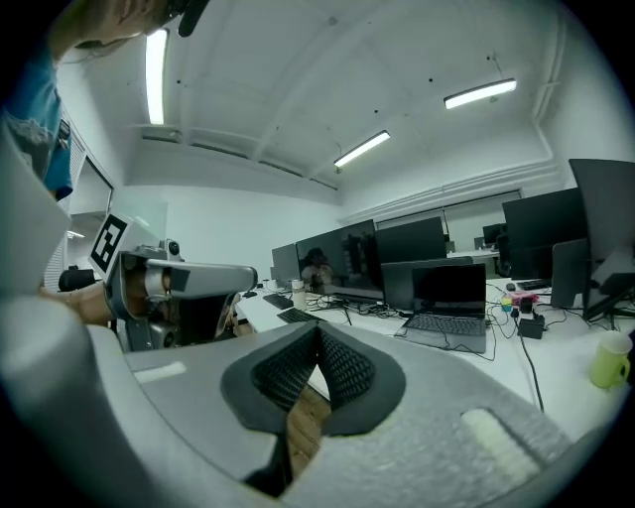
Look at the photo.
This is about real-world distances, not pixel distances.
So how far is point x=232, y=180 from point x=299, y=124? 1.63 meters
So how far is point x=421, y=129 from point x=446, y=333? 3.45 meters
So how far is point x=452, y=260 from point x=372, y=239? 0.35 meters
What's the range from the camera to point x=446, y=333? 0.38 meters
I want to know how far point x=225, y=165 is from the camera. 2.47 meters
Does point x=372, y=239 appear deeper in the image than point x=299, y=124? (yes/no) No
